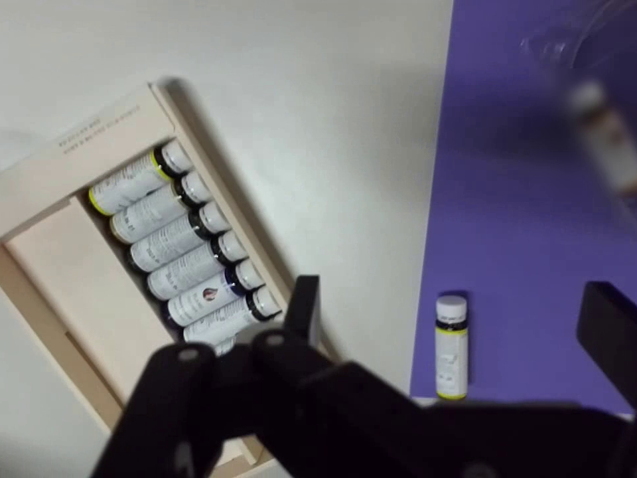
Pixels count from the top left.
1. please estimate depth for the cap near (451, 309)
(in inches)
About 13.5 inches.
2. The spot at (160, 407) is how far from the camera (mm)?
93 millimetres or so.
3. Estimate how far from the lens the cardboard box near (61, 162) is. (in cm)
The camera is 34.3 centimetres from the cardboard box near (61, 162).
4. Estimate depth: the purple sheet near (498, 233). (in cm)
Roughly 34.9 centimetres from the viewpoint.
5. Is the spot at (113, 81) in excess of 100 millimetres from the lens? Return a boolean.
true
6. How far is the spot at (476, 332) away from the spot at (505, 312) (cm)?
About 2.8 centimetres.
